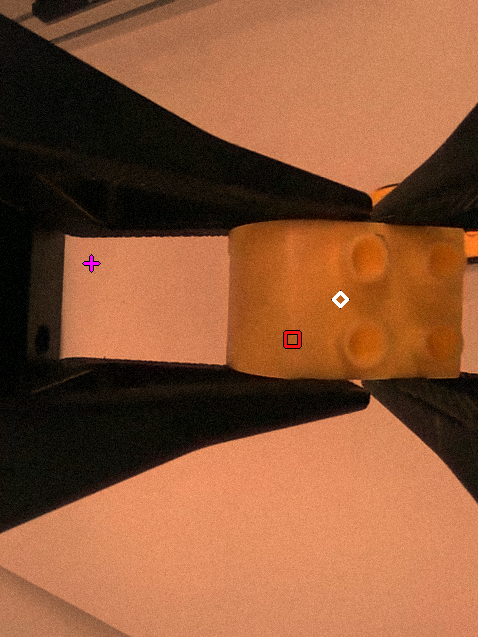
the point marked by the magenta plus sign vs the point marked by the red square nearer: The point marked by the red square
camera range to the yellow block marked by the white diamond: 7.7 cm
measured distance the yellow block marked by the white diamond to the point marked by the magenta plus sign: 41.8 cm
